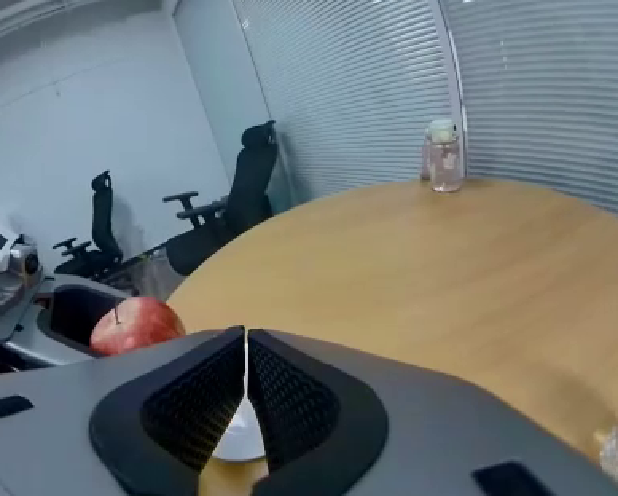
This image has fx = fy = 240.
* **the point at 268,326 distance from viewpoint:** 14.5 in
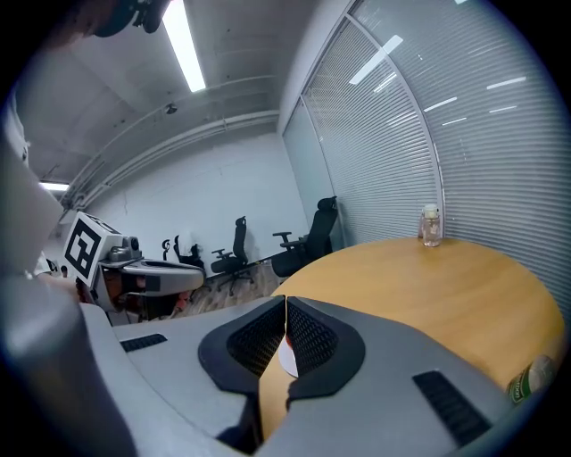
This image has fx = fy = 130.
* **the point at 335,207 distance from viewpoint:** 60.0 in
